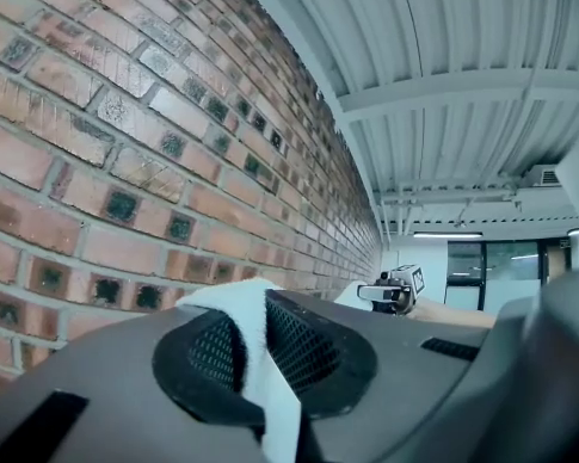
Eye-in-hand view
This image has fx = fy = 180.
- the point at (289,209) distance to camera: 53.9 centimeters
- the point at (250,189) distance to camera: 39.1 centimeters
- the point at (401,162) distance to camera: 187.8 centimeters
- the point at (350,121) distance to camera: 119.9 centimeters
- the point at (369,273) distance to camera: 223.7 centimeters
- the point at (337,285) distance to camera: 103.0 centimeters
